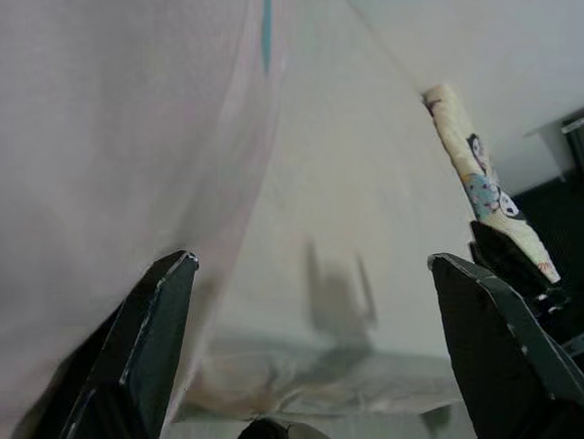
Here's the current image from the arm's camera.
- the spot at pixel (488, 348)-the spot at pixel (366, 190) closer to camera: the spot at pixel (488, 348)
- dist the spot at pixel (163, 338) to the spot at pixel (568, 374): 7.3cm
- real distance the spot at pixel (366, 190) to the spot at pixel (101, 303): 49.4cm
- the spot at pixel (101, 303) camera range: 7.6cm
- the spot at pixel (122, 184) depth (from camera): 8.0cm
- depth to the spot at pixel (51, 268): 7.3cm
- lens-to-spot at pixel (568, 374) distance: 6.8cm
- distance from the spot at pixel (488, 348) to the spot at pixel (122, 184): 7.9cm
